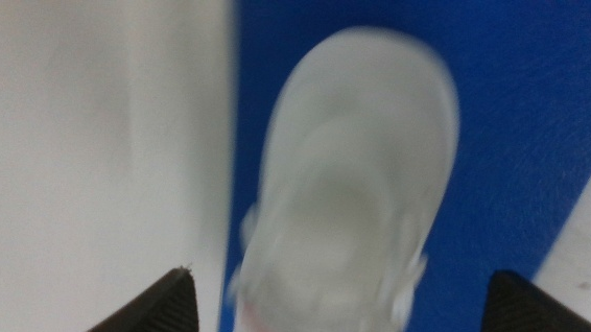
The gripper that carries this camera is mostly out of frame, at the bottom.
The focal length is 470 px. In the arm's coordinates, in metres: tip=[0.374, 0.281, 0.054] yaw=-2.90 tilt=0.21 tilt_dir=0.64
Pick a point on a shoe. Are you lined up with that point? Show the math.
Shoe: pixel (341, 198)
Where the gripper would land: (353, 233)
Offset right in the image ≈ -0.004 m
Offset up in the image ≈ 0.012 m
Image right, in the arm's axes = (cos(yaw), sin(yaw)) = (cos(-2.90), sin(-2.90)) = (-0.971, -0.239)
Image up, in the arm's axes = (-sin(yaw), cos(yaw)) = (0.239, -0.971)
Move = offset right * image right + offset up * image up = -0.004 * (-0.971, -0.239) + 0.012 * (0.239, -0.971) = (0.007, -0.011) m
New position = tip + move = (0.374, 0.281) + (0.007, -0.011) = (0.381, 0.270) m
Distance to move = sqrt(0.007^2 + (-0.011)^2) = 0.013 m
Lined up (within 0.02 m)? 0.013 < 0.02, so yes
